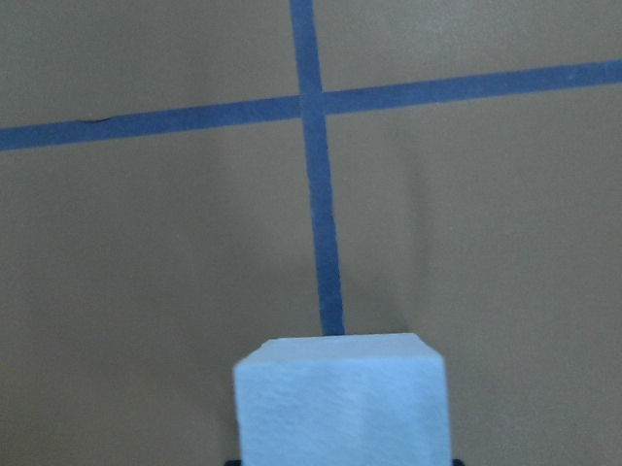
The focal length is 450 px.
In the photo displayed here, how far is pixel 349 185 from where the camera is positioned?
0.200 metres

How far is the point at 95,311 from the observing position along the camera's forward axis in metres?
0.205

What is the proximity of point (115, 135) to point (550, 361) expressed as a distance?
0.715 feet

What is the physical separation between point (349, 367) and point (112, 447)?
134 millimetres

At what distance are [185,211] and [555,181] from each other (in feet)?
0.538

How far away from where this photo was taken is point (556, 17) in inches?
7.76

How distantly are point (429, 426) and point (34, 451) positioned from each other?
18.3 centimetres

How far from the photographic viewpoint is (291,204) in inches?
7.91

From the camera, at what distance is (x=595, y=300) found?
19.4cm

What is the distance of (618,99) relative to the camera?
19.4cm

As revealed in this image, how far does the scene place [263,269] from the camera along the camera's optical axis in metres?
0.201

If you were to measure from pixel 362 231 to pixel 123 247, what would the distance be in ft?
0.356

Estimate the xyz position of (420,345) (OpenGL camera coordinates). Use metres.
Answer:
(0.037, -0.037, -0.152)

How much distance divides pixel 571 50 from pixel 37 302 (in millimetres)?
265

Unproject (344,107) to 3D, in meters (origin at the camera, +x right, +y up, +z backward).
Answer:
(0.015, 0.057, -0.201)

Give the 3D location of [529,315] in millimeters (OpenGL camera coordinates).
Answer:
(94, -35, -195)

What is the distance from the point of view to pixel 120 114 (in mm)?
207

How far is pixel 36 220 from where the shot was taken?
208 millimetres
